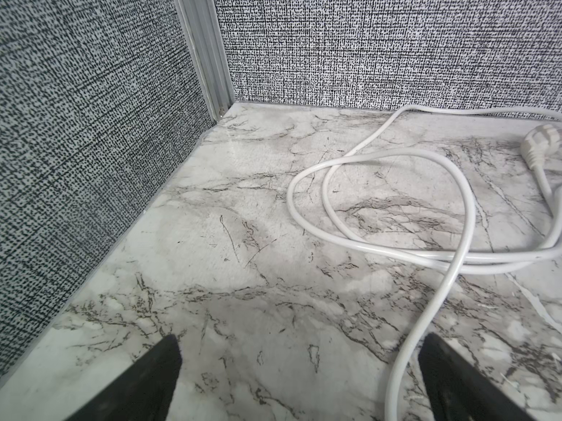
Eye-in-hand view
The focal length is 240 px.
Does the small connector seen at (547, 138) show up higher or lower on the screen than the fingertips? higher
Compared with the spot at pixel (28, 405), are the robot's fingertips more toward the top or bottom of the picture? top
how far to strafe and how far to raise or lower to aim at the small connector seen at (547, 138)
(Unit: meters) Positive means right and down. 0.281, -0.031
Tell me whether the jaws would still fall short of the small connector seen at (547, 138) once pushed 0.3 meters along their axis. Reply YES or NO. NO
